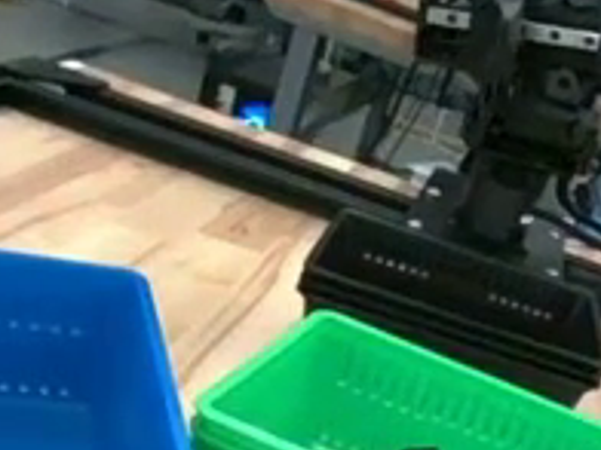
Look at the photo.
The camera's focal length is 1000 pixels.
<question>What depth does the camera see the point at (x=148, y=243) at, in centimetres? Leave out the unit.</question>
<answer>62.8</answer>
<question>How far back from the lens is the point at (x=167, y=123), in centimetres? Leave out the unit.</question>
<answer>83.2</answer>
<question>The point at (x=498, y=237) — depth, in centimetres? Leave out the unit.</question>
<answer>74.1</answer>
